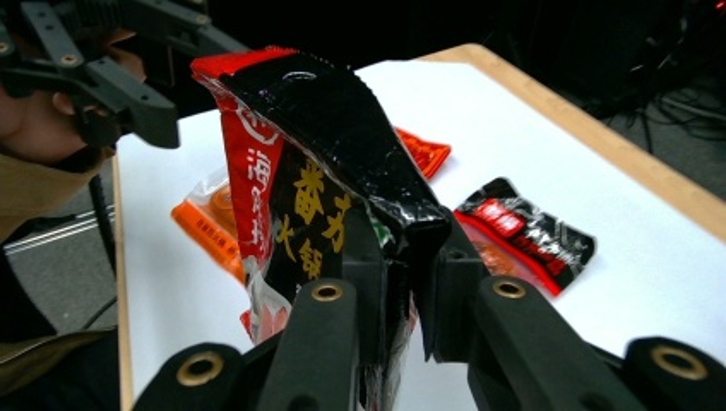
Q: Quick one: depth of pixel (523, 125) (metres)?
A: Depth: 0.464 metres.
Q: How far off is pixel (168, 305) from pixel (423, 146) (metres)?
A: The distance is about 0.307 metres.
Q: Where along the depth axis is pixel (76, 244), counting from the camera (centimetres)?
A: Around 121.0 centimetres.
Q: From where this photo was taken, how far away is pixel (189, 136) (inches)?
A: The camera is 18.8 inches from pixel (189, 136).
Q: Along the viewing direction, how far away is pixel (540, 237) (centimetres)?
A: Pixel (540, 237) sits about 33.9 centimetres away.
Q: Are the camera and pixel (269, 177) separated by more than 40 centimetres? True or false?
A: false
